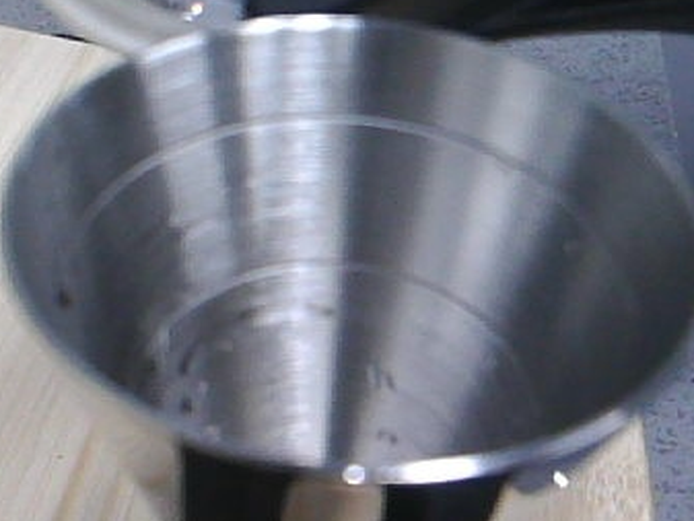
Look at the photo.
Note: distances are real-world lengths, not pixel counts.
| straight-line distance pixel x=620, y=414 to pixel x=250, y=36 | 0.049 m. |
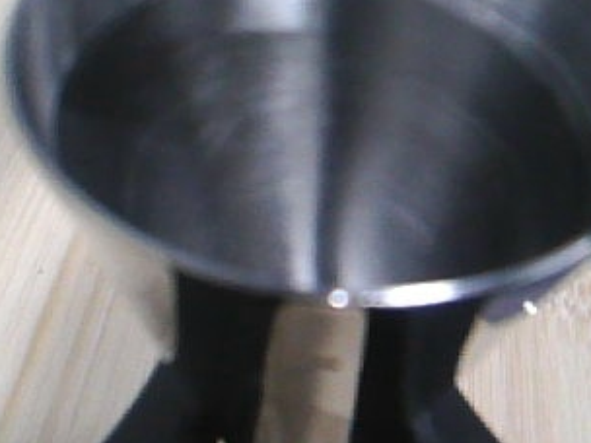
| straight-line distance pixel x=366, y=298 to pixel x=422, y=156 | 0.049 m. |
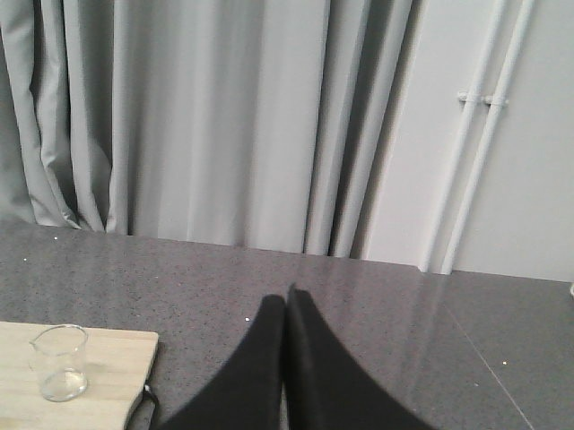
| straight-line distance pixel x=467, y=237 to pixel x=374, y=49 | 0.418 m. |
